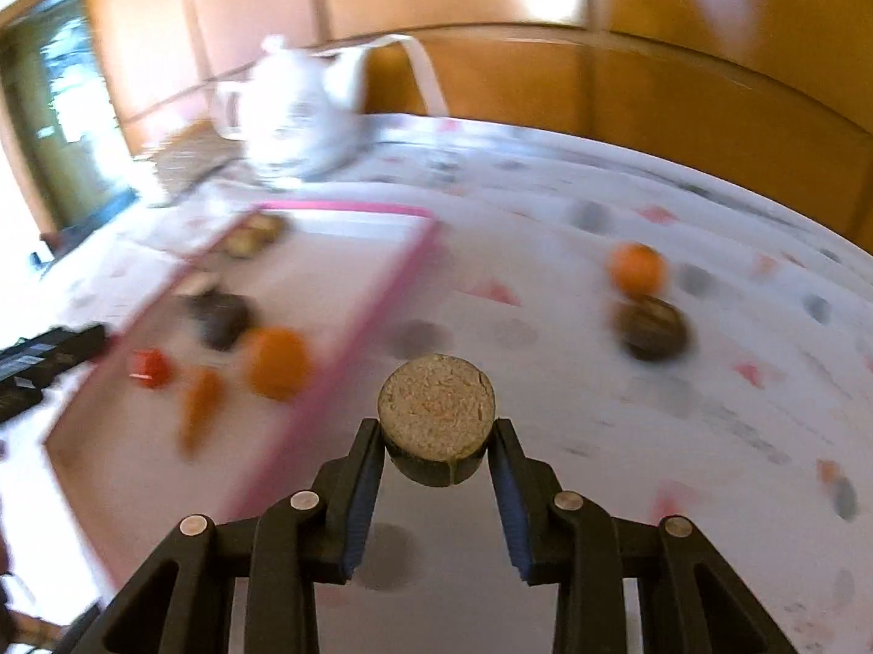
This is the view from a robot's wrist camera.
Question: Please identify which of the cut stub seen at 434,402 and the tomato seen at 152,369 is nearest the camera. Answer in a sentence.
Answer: Between the cut stub seen at 434,402 and the tomato seen at 152,369, the one that comes first in depth is the cut stub.

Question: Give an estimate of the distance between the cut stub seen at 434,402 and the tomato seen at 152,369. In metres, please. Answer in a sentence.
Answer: The Euclidean distance from the cut stub seen at 434,402 to the tomato seen at 152,369 measures 0.203 metres.

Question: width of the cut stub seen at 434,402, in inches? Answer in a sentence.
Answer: A gripper closing on the cut stub seen at 434,402 needs an opening of about 1.3 inches.

